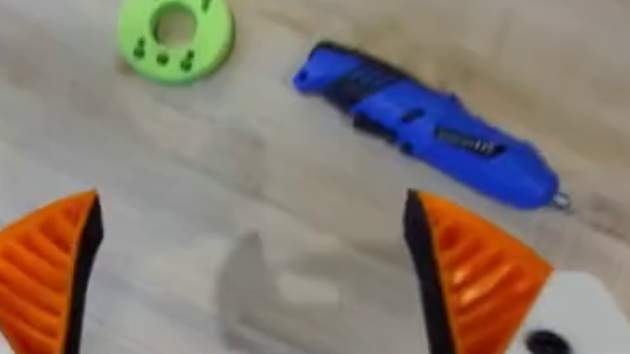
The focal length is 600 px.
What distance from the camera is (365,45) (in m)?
0.484

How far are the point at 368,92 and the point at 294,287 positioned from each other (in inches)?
6.15

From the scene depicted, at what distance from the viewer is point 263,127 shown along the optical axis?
0.471 metres

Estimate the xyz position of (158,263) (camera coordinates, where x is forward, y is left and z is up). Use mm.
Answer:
(454, 121, -67)

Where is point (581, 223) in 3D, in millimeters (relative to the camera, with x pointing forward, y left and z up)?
(475, -199, -36)

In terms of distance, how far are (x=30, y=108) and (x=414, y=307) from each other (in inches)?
13.35

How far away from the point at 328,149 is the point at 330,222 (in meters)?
0.056

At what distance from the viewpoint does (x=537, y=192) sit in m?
0.435

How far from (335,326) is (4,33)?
355 mm

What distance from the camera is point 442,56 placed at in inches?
19.14

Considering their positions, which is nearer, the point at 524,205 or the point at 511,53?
the point at 524,205

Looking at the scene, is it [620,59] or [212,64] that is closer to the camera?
[212,64]

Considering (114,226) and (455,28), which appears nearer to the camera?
(114,226)

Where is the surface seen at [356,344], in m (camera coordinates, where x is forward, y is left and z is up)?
(0.455, -0.031, -0.127)

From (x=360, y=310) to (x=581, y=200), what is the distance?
187mm

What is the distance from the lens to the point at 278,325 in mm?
454

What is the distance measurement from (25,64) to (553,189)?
41.2 centimetres

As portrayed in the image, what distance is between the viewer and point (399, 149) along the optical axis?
1.531 feet

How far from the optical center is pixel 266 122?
18.59 inches

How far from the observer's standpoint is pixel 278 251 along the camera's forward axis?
0.460 meters

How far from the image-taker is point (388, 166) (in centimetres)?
47.3
